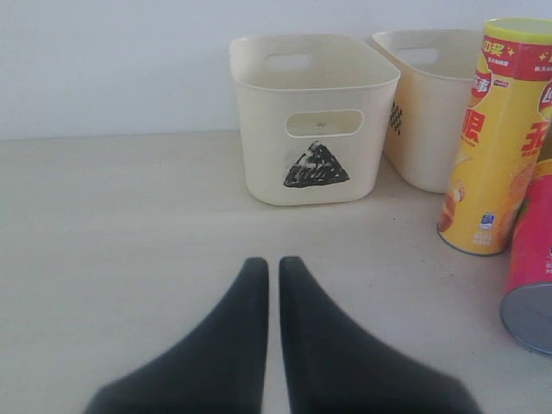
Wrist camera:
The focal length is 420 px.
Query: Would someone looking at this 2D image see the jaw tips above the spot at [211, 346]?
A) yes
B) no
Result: A
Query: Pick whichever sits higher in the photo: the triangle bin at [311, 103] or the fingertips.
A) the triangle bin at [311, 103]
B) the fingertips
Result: A
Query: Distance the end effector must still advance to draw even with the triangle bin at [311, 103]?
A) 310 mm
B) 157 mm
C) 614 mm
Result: A
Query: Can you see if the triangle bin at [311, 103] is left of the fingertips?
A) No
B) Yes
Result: A
